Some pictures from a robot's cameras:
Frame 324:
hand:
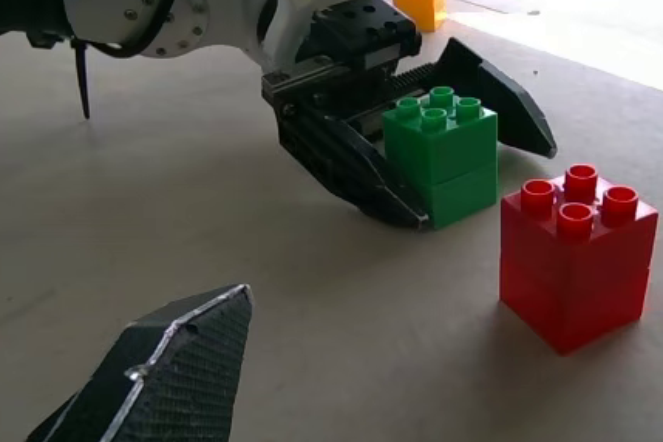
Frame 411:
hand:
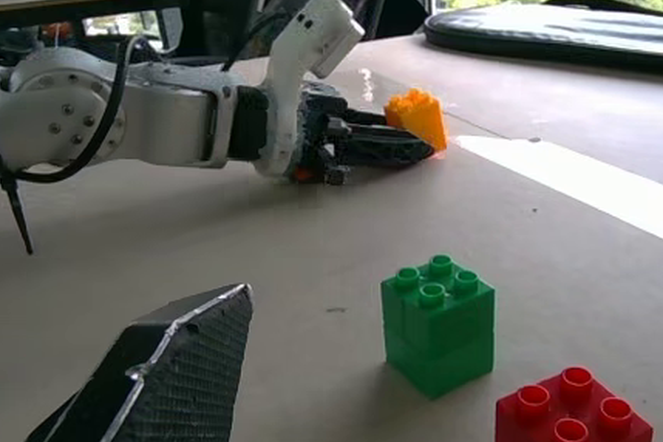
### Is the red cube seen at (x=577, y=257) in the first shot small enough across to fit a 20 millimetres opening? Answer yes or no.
No.

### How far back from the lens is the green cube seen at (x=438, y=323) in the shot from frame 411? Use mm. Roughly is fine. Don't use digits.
Two hundred twenty millimetres.

